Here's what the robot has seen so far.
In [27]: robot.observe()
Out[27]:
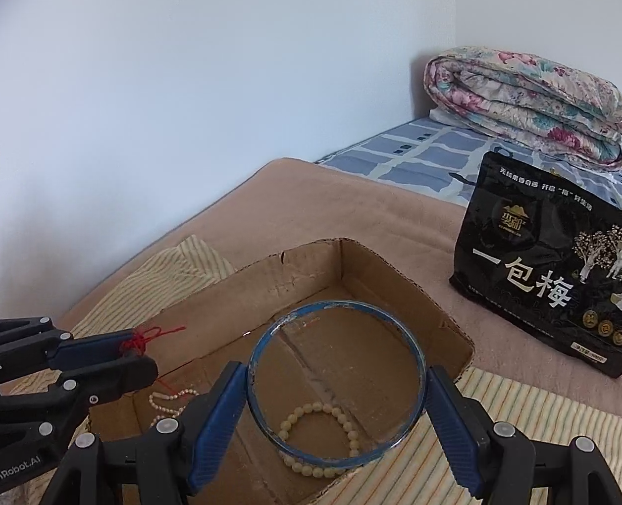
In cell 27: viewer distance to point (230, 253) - 38 centimetres
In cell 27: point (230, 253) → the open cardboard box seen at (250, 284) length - 13 centimetres
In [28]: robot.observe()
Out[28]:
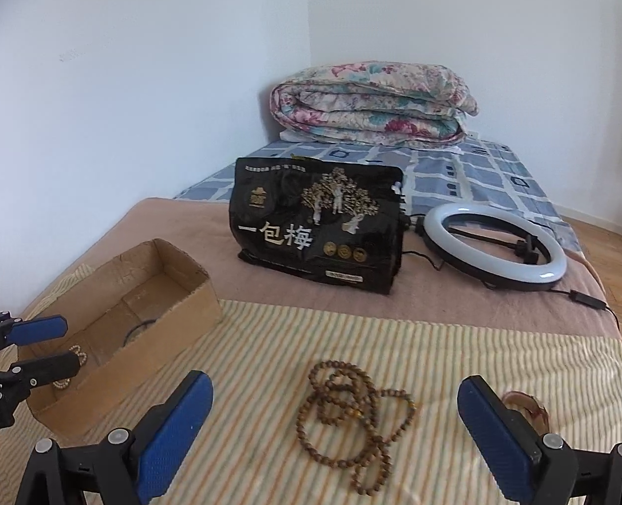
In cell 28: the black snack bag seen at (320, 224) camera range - 38 centimetres
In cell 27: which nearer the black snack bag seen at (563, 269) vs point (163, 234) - The black snack bag seen at (563, 269)
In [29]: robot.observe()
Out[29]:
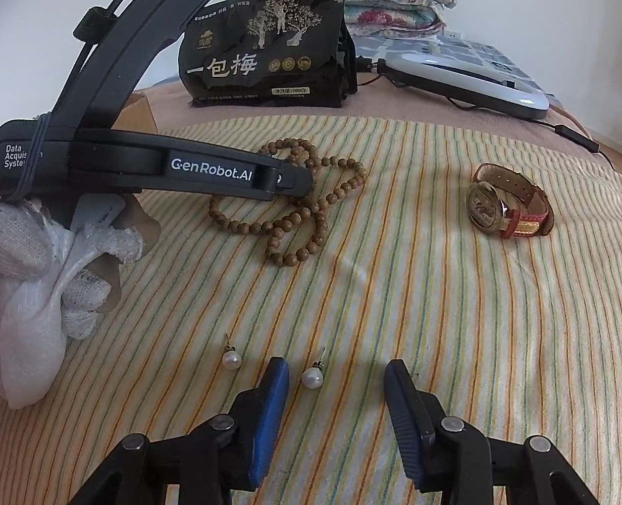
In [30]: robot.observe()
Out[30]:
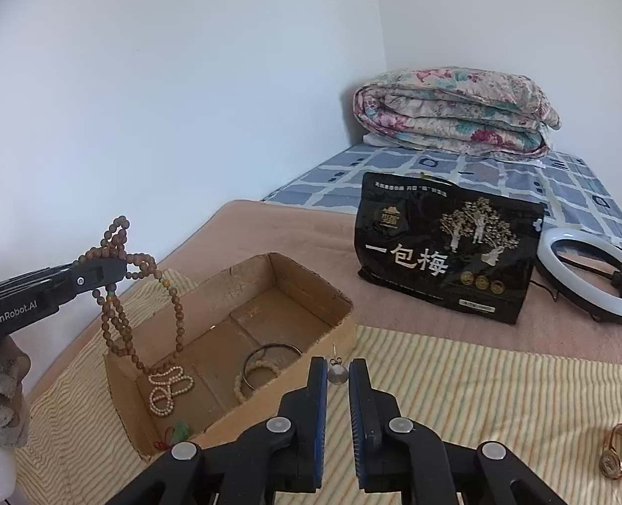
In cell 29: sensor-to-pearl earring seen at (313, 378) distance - 11 centimetres
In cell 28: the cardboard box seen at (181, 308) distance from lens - 29 centimetres
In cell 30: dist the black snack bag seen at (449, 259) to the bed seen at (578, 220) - 51 centimetres
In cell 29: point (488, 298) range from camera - 13 centimetres
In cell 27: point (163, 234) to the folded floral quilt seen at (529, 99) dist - 103 centimetres
